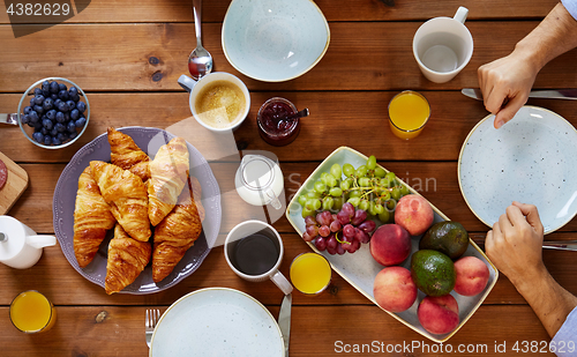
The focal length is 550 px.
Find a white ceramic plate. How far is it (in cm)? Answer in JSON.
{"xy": [369, 267], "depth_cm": 87.0}
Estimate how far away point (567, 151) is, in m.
0.864
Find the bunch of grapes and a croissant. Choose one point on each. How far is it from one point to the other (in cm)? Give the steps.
Bunch of grapes: pixel (356, 191), depth ≈ 83.7 cm
Croissant: pixel (175, 236), depth ≈ 83.1 cm
Gap in the image plane ≈ 28.1 cm
Depth gap = 83.7 − 83.1 = 0.6 cm
Straight-line distance = √(gap in the image plane² + depth gap²) = √(28.1² + 0.6²) = 28.1 cm
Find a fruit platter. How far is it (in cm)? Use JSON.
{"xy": [372, 232], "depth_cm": 86.1}
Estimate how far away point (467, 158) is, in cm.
87.7
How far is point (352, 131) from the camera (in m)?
0.919
